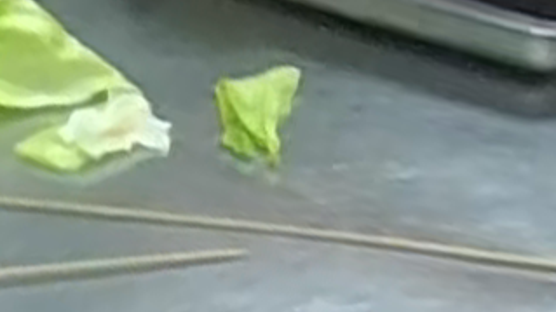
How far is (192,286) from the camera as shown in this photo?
1.782ft

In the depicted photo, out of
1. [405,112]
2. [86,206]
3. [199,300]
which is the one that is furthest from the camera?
[405,112]

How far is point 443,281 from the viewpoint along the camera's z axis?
54.8 centimetres

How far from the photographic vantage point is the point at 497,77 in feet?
2.271

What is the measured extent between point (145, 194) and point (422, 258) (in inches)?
5.49

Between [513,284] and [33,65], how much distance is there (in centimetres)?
26.4

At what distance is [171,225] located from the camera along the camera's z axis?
0.584 m

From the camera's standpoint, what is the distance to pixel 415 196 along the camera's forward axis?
0.598 meters

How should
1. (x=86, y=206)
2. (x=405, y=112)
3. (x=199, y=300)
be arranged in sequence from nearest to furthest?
1. (x=199, y=300)
2. (x=86, y=206)
3. (x=405, y=112)

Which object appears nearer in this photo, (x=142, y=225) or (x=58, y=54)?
(x=142, y=225)

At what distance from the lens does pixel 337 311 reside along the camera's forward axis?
52.9 centimetres

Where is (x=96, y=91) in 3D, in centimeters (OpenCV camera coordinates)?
(-9.1, -3.2, 65.7)

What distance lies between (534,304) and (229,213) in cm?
14.6

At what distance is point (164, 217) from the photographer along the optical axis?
591 millimetres

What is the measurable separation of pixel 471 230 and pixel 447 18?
0.466 feet

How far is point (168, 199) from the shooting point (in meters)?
0.610

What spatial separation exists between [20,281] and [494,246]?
20.5 cm

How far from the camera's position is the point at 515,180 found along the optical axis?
605 millimetres

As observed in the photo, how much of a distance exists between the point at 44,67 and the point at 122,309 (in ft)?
0.563

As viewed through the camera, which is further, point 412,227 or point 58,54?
point 58,54

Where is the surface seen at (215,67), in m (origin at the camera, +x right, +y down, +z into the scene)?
(-0.033, -0.047, 0.684)

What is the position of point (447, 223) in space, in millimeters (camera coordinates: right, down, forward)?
(76, 31, 581)
